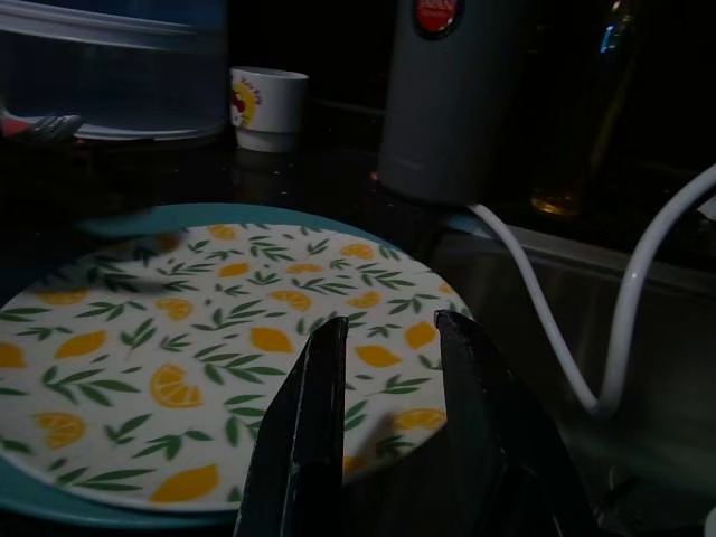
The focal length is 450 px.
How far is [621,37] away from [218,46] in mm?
386

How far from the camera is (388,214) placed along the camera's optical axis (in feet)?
1.312

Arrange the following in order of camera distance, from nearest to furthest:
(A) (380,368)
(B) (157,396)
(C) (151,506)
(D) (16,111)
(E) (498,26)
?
(C) (151,506) < (B) (157,396) < (A) (380,368) < (E) (498,26) < (D) (16,111)

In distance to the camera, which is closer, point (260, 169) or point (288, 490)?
point (288, 490)

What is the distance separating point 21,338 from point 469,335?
18.3 cm

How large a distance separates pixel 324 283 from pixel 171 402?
112 millimetres

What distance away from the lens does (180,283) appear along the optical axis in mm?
231

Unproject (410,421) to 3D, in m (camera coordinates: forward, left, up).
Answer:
(0.163, -0.018, -0.059)

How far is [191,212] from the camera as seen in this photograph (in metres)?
0.295

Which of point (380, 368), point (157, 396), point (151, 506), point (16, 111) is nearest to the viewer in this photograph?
point (151, 506)

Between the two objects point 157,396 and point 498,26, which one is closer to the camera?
point 157,396

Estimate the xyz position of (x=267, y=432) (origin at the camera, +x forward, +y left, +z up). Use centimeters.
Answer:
(7.4, 1.5, -2.9)

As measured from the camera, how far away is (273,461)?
0.068 m

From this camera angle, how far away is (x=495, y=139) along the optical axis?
416 mm

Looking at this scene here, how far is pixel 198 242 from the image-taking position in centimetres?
27.1

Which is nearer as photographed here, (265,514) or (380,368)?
(265,514)

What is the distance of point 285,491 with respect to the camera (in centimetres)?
6.3

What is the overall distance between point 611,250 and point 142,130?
0.472 meters

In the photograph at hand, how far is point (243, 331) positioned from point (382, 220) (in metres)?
0.204

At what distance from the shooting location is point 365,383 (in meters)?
0.184

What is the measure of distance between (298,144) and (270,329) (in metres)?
0.358

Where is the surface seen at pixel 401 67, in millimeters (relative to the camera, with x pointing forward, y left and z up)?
(404, -36, 168)

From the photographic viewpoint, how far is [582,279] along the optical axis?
0.420 meters
